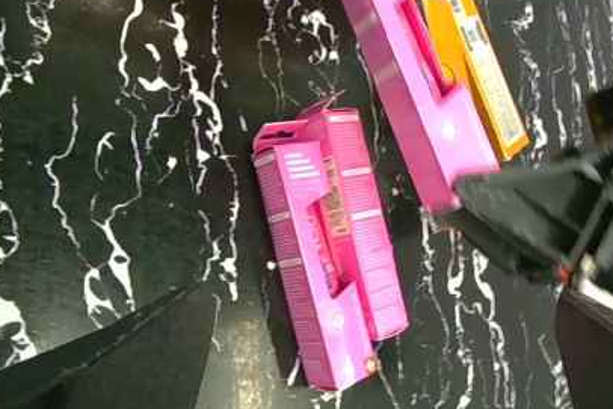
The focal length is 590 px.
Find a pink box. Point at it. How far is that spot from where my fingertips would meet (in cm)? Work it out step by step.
Where the fingertips would meet: pixel (387, 303), depth ~ 14.9 cm
Pink box: pixel (444, 145), depth ~ 33.4 cm
Forward = object depth - fingertip depth = 33.4 - 14.9 = 18.5 cm
Right of the fingertips ~ 3.0 cm
Down from the fingertips ~ -6.6 cm
Total distance = sqrt(forward**2 + right**2 + down**2) = sqrt(18.5**2 + 3.0**2 + (-6.6)**2) = 19.9 cm
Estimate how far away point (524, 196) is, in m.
0.347
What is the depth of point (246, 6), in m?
0.407
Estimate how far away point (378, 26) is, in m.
0.327
